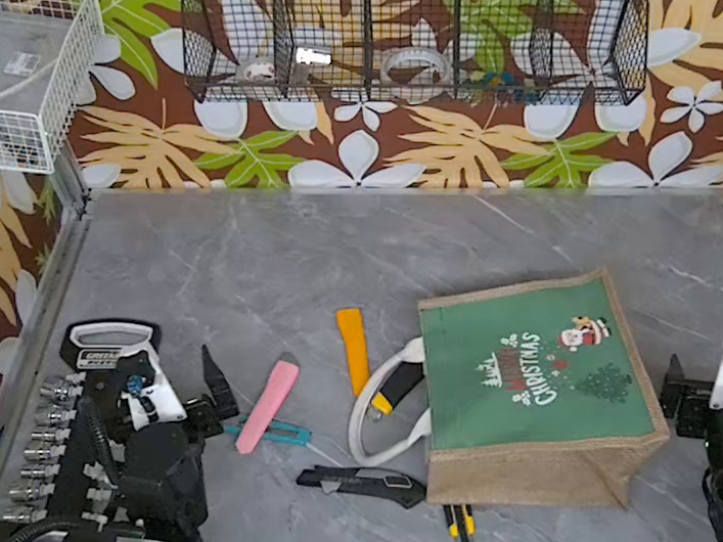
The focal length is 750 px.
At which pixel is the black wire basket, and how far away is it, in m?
(320, 20), 1.012 m
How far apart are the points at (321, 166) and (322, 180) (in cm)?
3.3
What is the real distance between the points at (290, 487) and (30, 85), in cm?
55.6
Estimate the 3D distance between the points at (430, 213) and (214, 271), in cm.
35.1
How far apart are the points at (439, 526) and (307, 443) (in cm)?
19.4
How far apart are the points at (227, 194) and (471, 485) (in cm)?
63.4
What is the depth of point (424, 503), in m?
0.89
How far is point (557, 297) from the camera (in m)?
0.94
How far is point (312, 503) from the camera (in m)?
0.91
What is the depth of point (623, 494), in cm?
86.8
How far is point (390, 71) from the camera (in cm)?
98.1
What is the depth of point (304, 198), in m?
1.23
